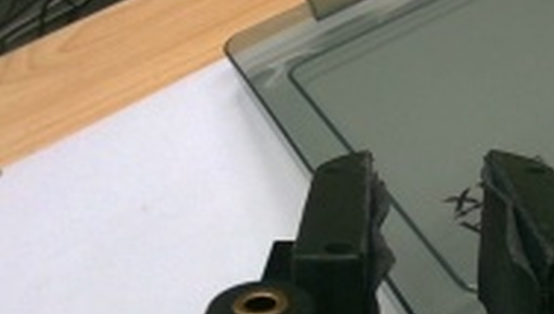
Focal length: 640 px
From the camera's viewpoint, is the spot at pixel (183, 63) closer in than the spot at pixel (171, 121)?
No
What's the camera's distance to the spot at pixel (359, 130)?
Approx. 19 centimeters
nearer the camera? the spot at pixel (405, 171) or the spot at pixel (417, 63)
The spot at pixel (405, 171)
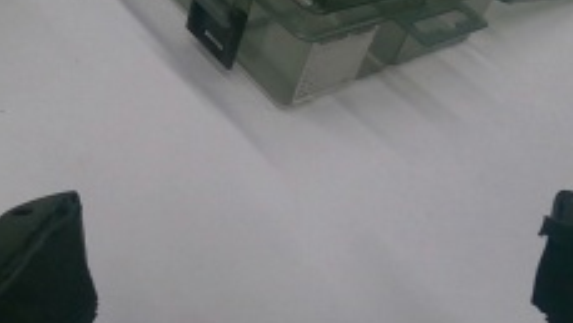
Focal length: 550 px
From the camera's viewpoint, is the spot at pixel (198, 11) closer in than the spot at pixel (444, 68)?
Yes
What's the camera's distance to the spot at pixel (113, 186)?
Approx. 17 centimeters
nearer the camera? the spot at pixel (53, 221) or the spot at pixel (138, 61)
The spot at pixel (53, 221)
